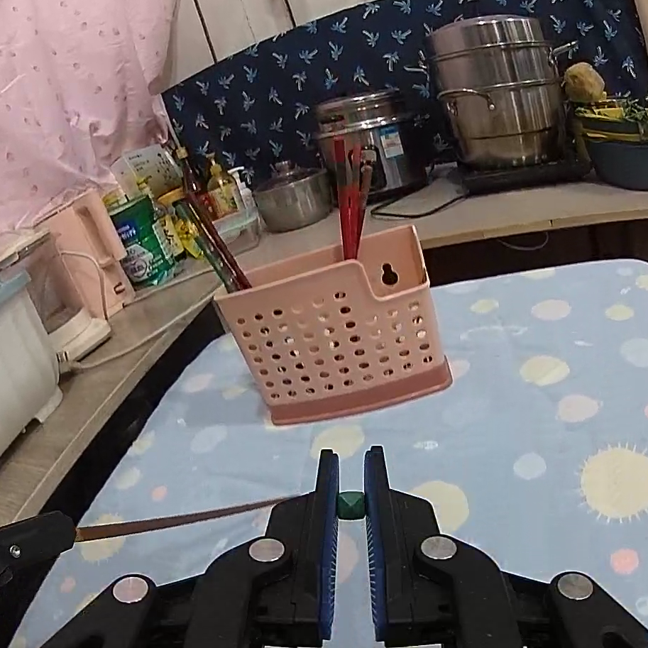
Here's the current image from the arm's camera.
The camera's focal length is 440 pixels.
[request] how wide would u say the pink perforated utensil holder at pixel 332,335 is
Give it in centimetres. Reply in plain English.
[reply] The pink perforated utensil holder at pixel 332,335: about 18.0 centimetres.
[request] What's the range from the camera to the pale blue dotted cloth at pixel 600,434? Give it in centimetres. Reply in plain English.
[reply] Approximately 29.9 centimetres.
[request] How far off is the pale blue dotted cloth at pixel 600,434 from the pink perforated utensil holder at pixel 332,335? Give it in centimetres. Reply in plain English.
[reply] It's about 23.9 centimetres.
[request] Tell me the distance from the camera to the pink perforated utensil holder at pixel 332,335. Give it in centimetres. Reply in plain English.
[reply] 38.5 centimetres or so.
